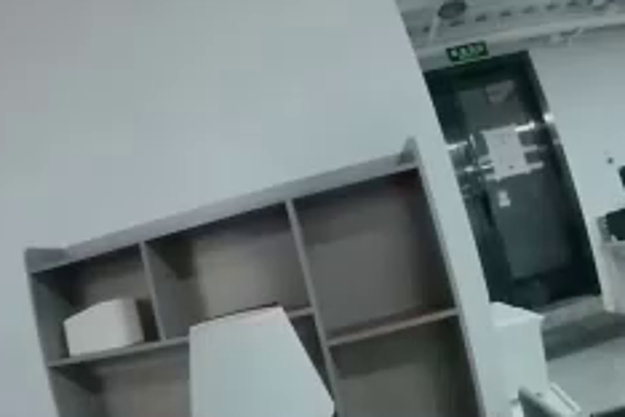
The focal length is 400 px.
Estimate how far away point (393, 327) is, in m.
0.717
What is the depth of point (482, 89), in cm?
325.1
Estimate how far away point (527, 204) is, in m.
3.153
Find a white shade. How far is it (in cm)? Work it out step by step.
Pixel: (260, 391)
Opposite edges: (191, 386), (316, 370)
Span in the image = √((316 − 191)² + (386 − 370)²) = 126 px
Actual span ≈ 17.8 cm
Distance from the camera = focal length × actual span ÷ span in the image = 400 × 17.8 ÷ 126 = 56.5 cm
